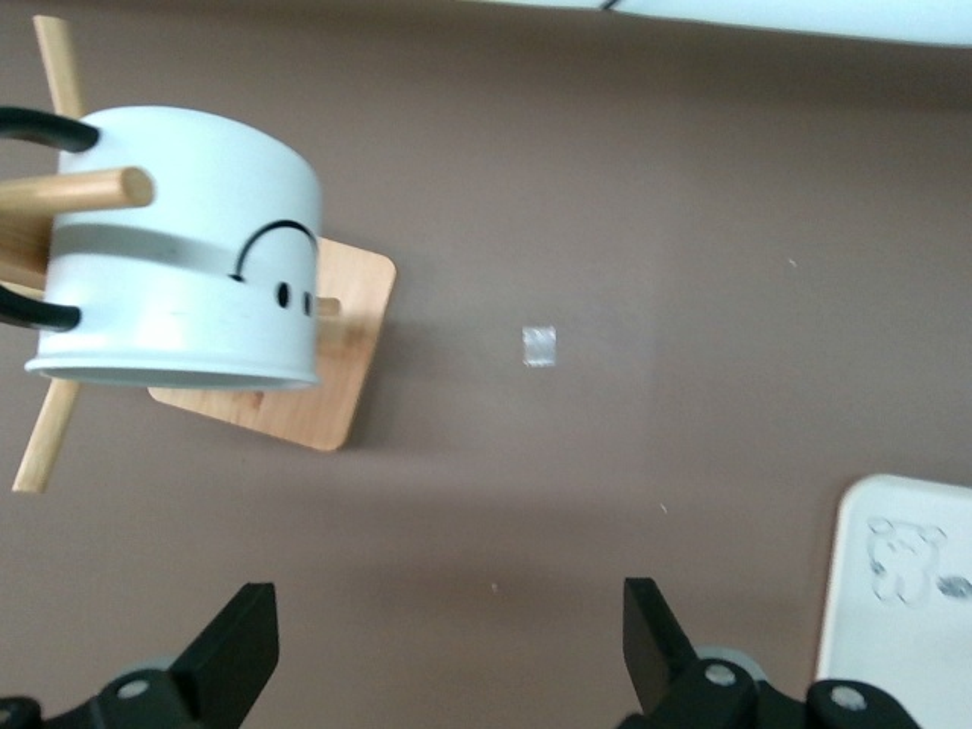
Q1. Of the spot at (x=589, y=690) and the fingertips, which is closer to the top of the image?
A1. The fingertips.

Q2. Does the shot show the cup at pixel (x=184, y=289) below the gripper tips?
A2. No.

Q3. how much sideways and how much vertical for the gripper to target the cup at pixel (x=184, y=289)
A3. 86 millimeters to the left; 86 millimeters up.

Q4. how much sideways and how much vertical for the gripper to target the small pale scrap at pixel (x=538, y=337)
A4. 48 millimeters to the right; 61 millimeters up.

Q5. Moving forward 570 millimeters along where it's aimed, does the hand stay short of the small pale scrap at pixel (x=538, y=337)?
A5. No.

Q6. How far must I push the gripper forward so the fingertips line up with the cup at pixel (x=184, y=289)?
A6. About 27 millimeters.

